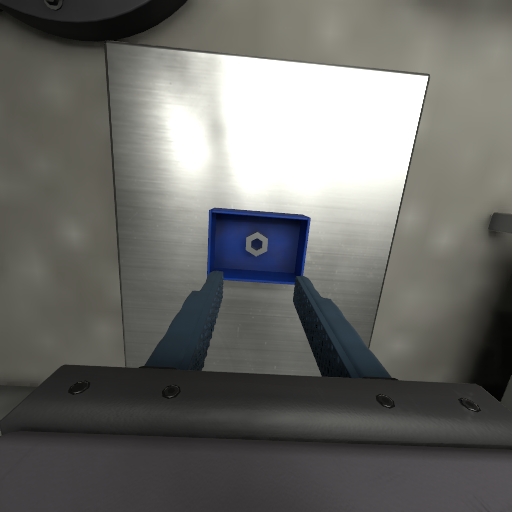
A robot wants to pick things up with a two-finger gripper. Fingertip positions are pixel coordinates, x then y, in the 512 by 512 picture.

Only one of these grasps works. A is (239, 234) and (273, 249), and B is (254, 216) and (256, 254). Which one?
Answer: A

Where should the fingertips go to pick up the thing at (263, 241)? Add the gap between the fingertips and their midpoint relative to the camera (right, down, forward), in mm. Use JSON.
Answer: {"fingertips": [[239, 244], [273, 240]], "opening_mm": 55, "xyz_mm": [1, -22, 385]}

